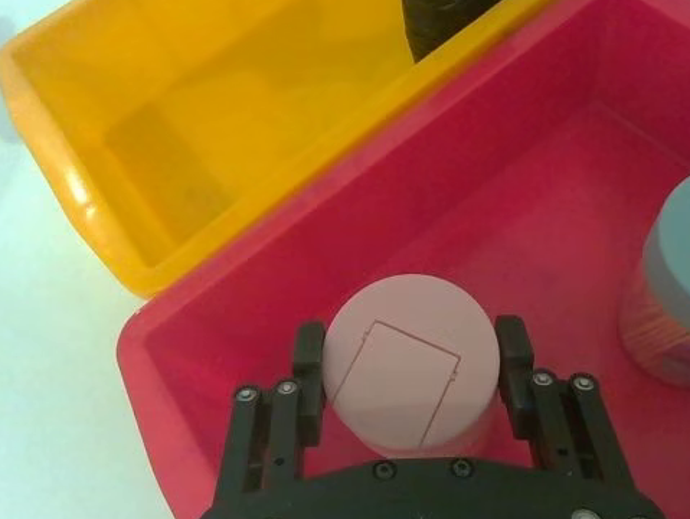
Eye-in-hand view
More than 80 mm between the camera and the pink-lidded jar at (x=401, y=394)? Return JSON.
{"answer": true}
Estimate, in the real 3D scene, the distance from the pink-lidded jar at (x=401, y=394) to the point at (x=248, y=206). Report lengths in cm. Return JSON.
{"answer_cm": 9.0}
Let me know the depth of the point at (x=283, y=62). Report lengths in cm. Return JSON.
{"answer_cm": 32.7}
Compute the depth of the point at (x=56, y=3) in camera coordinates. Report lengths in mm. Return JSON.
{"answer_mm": 408}
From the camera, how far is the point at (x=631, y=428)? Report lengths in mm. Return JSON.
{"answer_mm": 203}
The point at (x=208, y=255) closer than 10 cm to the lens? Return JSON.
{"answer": false}
